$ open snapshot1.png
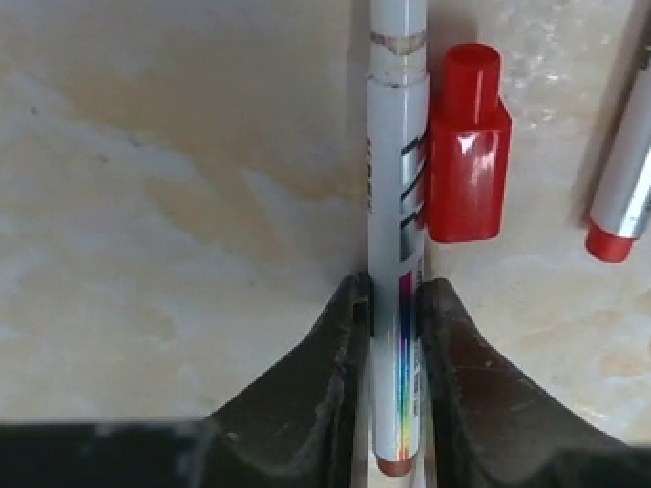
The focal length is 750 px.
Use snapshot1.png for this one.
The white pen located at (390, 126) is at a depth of 0.119 metres.
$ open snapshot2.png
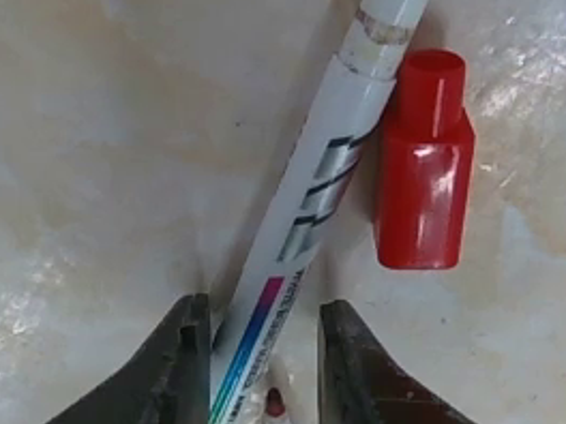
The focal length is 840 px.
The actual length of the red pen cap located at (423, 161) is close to 0.034 metres.
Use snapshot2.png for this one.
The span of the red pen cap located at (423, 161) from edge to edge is 0.014 metres.
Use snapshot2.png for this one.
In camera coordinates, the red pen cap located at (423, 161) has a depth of 0.123 metres.
